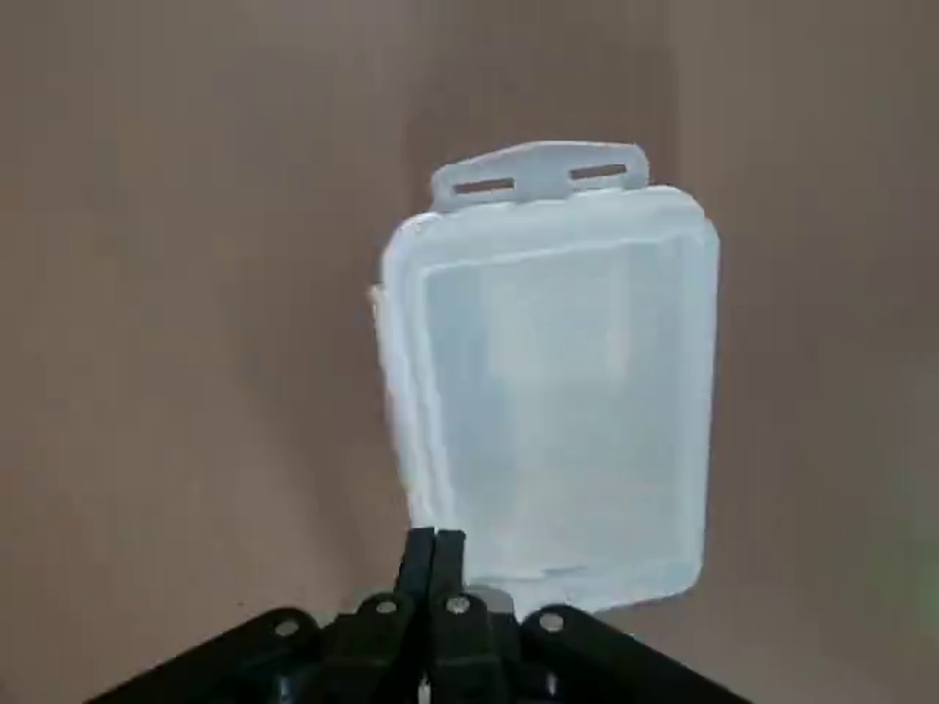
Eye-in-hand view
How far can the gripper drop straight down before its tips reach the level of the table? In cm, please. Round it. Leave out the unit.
25

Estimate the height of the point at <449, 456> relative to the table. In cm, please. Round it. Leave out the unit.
11

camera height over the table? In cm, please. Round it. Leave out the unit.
38

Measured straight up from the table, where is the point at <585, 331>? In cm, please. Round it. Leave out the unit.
11

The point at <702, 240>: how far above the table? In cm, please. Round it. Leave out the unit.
12

